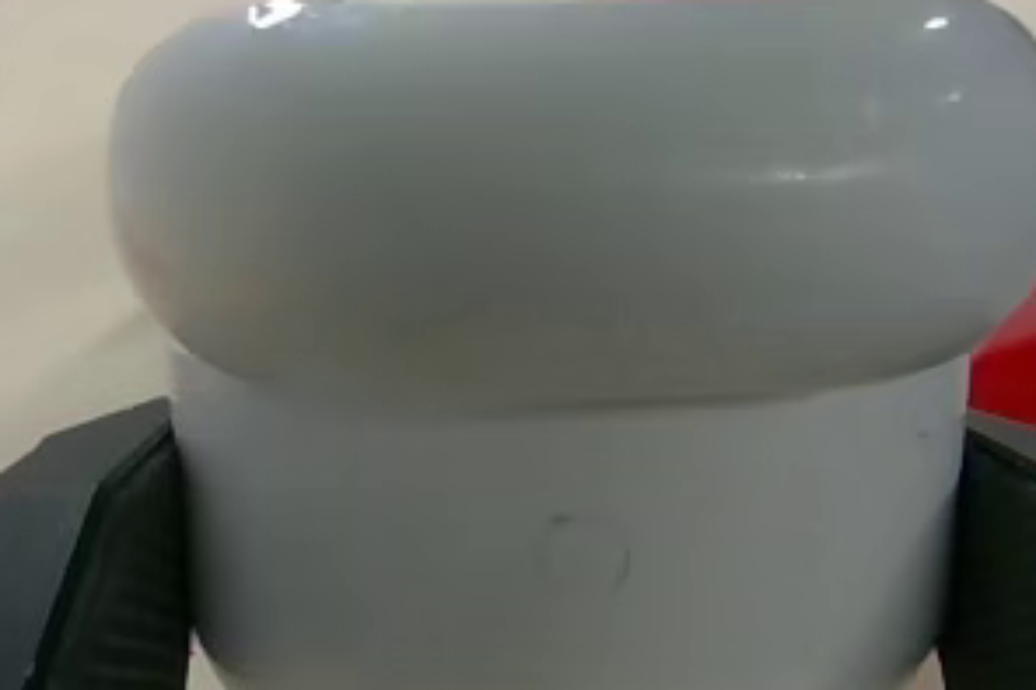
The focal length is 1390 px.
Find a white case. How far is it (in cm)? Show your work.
Position in the image: (582, 408)
Edges: (171, 389), (969, 367)
Apparent span = √((969 − 171)² + (389 − 367)²) = 798 px
Real span ≈ 5.0 cm
Distance from the camera = focal length × real span / apparent span = 1390 × 5.0 / 798 = 8.7 cm
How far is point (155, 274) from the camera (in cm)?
8.0
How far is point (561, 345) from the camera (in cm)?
7.6
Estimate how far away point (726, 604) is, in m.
0.083
